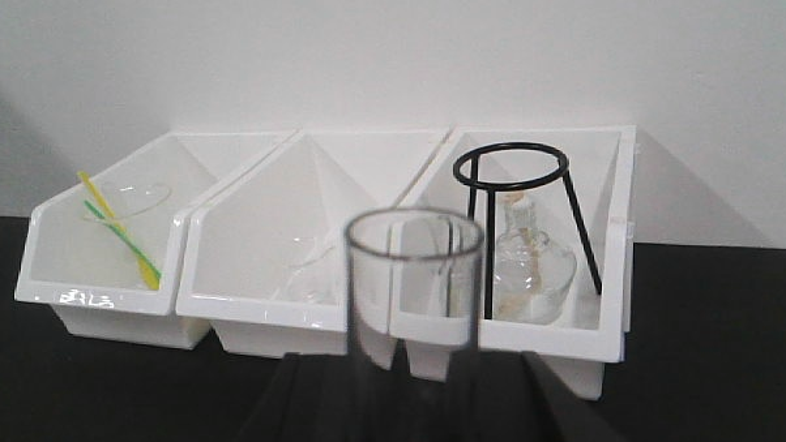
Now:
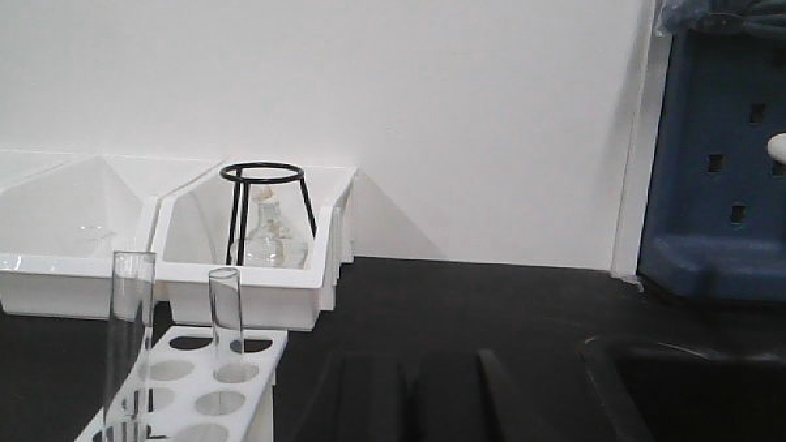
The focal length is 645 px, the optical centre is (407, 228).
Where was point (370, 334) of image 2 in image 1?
[688, 409]
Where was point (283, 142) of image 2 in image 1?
[528, 99]
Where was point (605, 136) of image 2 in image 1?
out of view
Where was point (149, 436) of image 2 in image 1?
out of view
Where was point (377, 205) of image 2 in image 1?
[666, 174]
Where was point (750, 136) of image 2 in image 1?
out of view
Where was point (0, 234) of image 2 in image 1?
[208, 265]
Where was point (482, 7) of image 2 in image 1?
out of view
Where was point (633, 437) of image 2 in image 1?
out of view
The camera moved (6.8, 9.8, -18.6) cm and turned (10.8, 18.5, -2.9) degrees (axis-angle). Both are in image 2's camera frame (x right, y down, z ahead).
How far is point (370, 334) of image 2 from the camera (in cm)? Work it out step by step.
In image 1: (688, 409)
Lens distortion: small
With the camera's turn undone = (688, 409) rotated by (-10.8, -18.5, 2.9) degrees = (463, 538)
Shift in y = 538 - 334 = 204 px
Pixels from centre = 538 - 228 = 310 px
Depth = (focal length * move down - pixels from centre * move ahead) / shift = (645 * 9.8 - 310 * (-18.6)) / 204 = (6321 - (-5766)) / 204 = 12087 / 204 = 59.2 cm
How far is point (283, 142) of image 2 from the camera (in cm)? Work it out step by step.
In image 1: (528, 99)
Lens distortion: small
With the camera's turn undone = (528, 99) rotated by (-10.8, -18.5, 2.9) degrees = (320, 225)
Shift in y = 225 - 142 = 83 px
Pixels from centre = 225 - 228 = -3 px
Depth = (focal length * move down - pixels from centre * move ahead) / shift = (645 * 9.8 - (-3) * (-18.6)) / 83 = (6321 - 55.8) / 83 = 6265.2 / 83 = 75.5 cm
